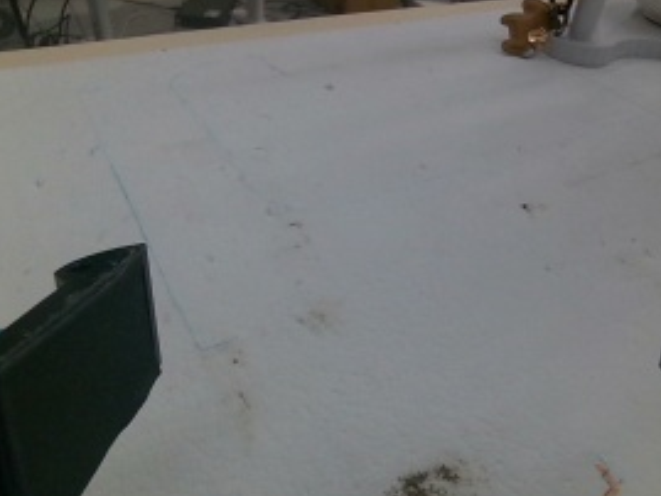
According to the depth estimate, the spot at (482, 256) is 23.3 cm from the camera.
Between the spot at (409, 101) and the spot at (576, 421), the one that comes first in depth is the spot at (576, 421).
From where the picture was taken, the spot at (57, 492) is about 6.6 cm away.
